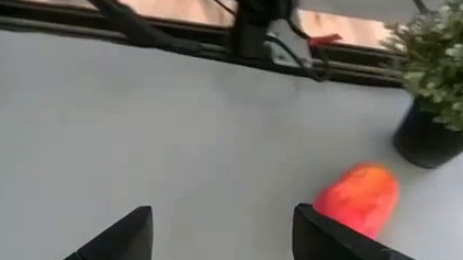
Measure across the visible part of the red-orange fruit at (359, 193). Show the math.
Physical span ≈ 5.6 cm
Opposite edges: (336, 181), (392, 211)
Span in pixels = √((392 - 336)² + (211 - 181)²) = 64 px
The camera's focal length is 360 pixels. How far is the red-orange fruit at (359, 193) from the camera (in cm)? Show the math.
Distance = focal length · physical span / span in pixels = 360 · 5.6 / 64 = 31.5 cm
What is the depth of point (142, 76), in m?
0.45
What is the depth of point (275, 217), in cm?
35.0
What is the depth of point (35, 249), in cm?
30.4
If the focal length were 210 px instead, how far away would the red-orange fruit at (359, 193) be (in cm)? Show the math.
Distance = focal length · physical span / span in pixels = 210 · 5.6 / 64 = 18.4 cm
